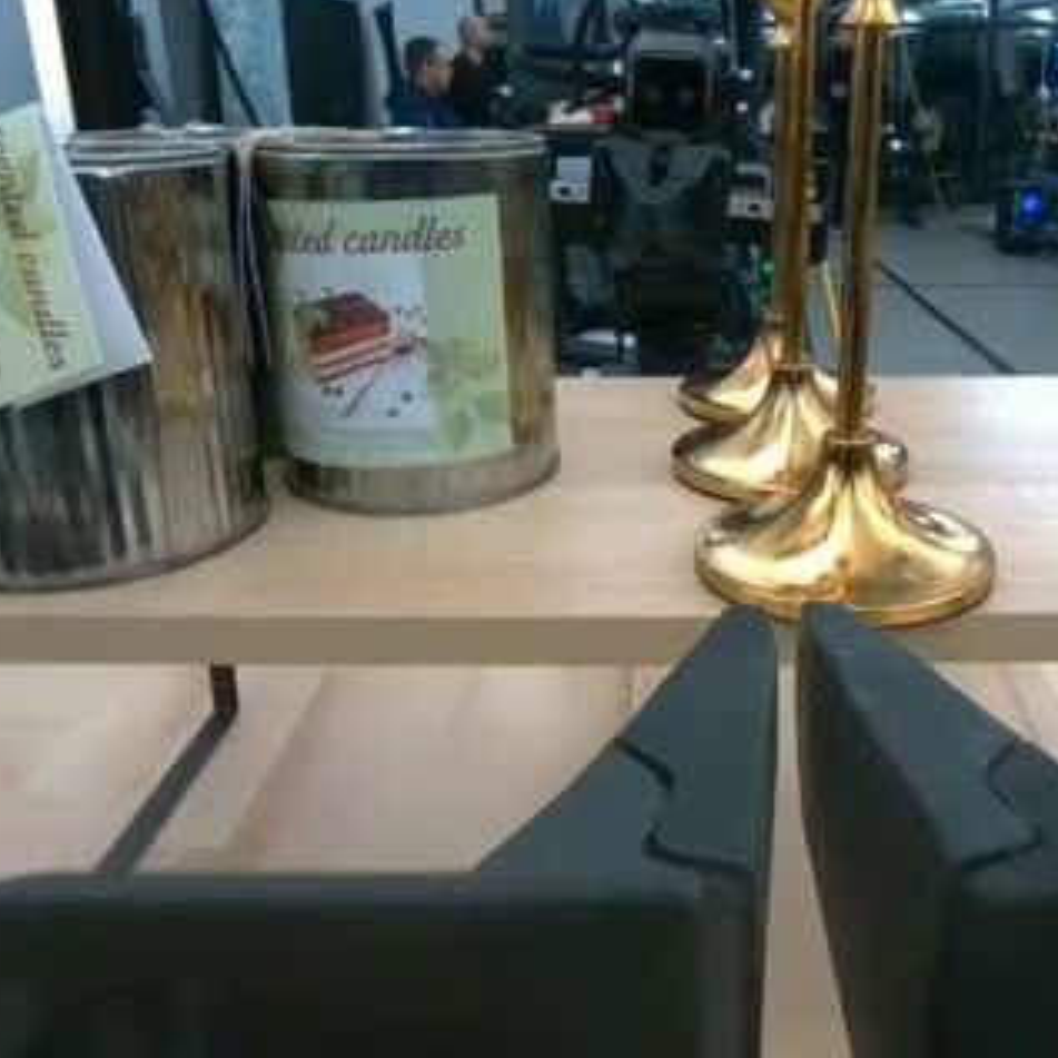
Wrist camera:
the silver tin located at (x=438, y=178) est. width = 7.1 centimeters
